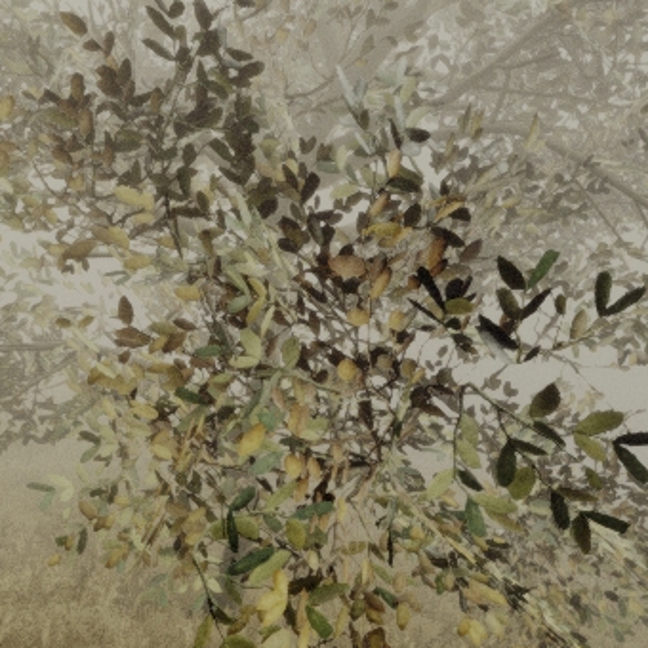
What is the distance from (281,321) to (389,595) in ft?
5.10

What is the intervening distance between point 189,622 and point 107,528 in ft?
11.8

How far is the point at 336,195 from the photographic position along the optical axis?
3.72 m

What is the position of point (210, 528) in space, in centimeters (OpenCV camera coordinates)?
(-50, 87, 265)

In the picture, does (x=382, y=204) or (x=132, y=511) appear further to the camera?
(x=132, y=511)

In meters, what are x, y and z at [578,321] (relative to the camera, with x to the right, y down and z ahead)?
(0.89, -0.02, 2.19)

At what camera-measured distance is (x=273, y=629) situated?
92.5 inches

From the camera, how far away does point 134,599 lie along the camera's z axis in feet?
26.8

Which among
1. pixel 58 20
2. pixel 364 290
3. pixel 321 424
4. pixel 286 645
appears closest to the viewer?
pixel 286 645

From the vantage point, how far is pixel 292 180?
3194 mm

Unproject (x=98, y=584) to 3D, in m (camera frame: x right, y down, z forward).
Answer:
(-2.86, 3.24, 7.72)

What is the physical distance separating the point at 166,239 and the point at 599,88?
6111mm

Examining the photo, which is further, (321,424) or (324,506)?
(321,424)

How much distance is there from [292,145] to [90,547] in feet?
24.3

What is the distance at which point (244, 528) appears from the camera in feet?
8.34

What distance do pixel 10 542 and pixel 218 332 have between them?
6.90 m

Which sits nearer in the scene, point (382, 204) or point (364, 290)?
point (382, 204)

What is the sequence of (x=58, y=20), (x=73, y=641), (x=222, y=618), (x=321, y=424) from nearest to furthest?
(x=222, y=618)
(x=321, y=424)
(x=58, y=20)
(x=73, y=641)

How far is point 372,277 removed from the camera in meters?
2.16

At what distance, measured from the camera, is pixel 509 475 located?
2.80 meters

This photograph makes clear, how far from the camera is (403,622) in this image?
270cm

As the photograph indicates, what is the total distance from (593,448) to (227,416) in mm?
1705

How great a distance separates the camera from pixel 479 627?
2724 mm
